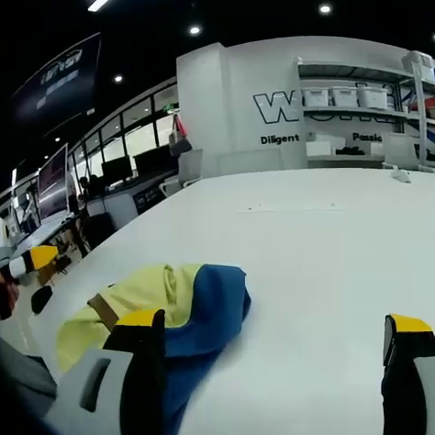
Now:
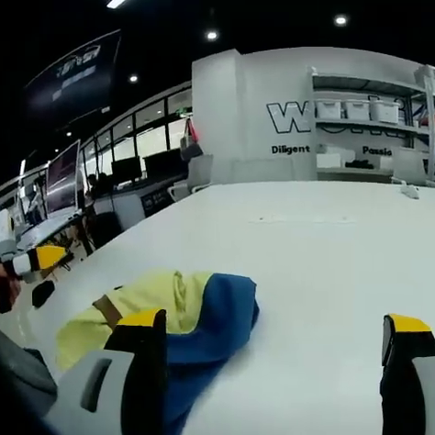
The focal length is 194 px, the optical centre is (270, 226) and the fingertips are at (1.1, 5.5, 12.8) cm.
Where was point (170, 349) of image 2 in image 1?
[167, 346]
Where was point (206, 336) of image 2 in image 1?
[198, 327]
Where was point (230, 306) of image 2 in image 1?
[221, 297]
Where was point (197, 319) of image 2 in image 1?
[189, 312]
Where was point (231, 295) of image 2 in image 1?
[221, 286]
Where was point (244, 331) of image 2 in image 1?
[235, 322]
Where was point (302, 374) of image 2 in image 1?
[296, 364]
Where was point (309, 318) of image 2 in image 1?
[301, 307]
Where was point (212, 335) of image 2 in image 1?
[203, 326]
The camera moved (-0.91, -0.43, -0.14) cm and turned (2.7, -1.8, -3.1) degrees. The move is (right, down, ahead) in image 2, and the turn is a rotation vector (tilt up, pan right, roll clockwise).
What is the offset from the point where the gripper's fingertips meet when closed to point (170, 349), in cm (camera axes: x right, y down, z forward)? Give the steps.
Match in image 1: (167, 346)
Lens distortion: too large to triangulate
Depth by eye ≈ 14.8 cm
Right of the camera ≈ -10.2 cm
Down from the camera ≈ 12.5 cm
Offset = (right, down, depth) - fingertips = (-10.2, 12.5, 14.8) - (1.1, 5.5, 12.8) = (-11.3, 7.0, 2.0) cm
Between the fingers? no
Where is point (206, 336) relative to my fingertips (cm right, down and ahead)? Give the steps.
Match in image 1: (198, 327)
Lens distortion: too large to triangulate
Depth by eye ≈ 18.1 cm
Right of the camera ≈ -7.0 cm
Down from the camera ≈ 12.1 cm
Offset = (right, down, depth) - fingertips = (-7.0, 12.1, 18.1) - (1.1, 5.5, 12.8) = (-8.1, 6.6, 5.3) cm
Between the fingers? no
